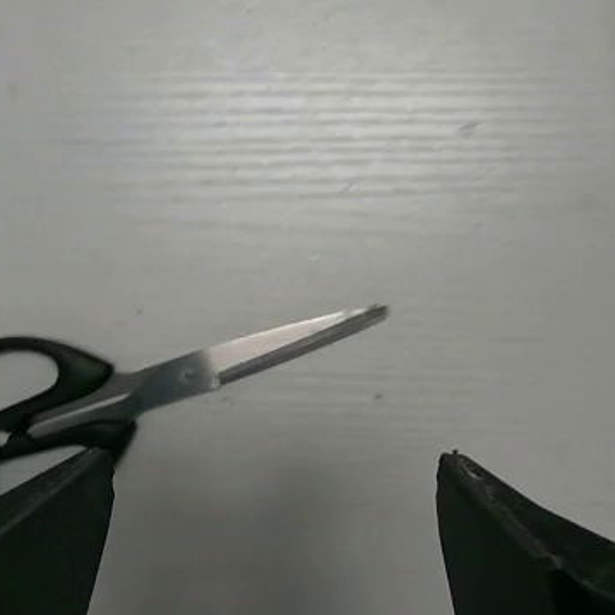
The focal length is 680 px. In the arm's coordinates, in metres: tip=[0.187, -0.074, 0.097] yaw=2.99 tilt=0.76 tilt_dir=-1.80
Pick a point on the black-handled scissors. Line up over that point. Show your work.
Black-handled scissors: at (89, 410)
Going straight down, the gripper lands at: (263, 407)
Offset right in the image ~ -0.061 m
Offset up in the image ~ -0.001 m
Image right, in the arm's axes = (cos(yaw), sin(yaw)) = (cos(2.99), sin(2.99)) = (-0.989, 0.151)
Image up, in the arm's axes = (-sin(yaw), cos(yaw)) = (-0.151, -0.989)
Move = offset right * image right + offset up * image up = -0.061 * (-0.989, 0.151) + (-0.001) * (-0.151, -0.989) = (0.060, -0.008) m
Target = tip + move = (0.187, -0.074) + (0.060, -0.008) = (0.247, -0.082) m
Distance to move = sqrt(0.060**2 + (-0.008)**2) = 0.061 m
Lined up before the move (within 0.02 m)? 0.061 >= 0.02, so no
